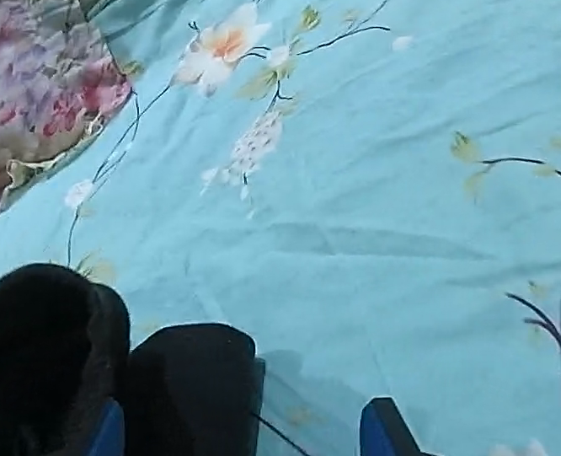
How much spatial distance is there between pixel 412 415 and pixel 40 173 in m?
0.46

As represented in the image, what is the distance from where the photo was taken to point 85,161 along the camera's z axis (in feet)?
1.46

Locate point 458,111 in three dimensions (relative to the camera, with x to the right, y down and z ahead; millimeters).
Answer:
(80, -53, 220)

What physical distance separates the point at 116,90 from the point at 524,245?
0.43m

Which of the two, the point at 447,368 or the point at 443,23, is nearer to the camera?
the point at 447,368

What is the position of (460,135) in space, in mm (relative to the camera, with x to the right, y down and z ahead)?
(77, -41, 211)

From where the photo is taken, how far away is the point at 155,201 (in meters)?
0.34

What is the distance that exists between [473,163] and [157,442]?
16.1 centimetres

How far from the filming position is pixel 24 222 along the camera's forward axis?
0.44 m

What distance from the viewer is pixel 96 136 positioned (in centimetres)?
45.9

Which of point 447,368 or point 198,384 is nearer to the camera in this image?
point 447,368

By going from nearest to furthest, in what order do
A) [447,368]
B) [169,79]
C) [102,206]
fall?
[447,368]
[102,206]
[169,79]

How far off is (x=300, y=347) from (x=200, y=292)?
79mm

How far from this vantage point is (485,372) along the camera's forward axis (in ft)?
0.47

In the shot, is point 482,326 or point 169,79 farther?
point 169,79

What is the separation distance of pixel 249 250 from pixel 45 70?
365mm

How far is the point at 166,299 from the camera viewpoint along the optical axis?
0.888 feet

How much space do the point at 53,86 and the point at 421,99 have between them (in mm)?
393

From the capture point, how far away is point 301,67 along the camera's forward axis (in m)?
0.33

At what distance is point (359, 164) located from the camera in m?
0.24

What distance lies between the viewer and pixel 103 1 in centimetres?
51.0

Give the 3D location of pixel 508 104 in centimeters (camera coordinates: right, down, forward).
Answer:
(9.8, -5.4, 20.4)

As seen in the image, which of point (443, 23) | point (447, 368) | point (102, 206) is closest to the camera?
point (447, 368)
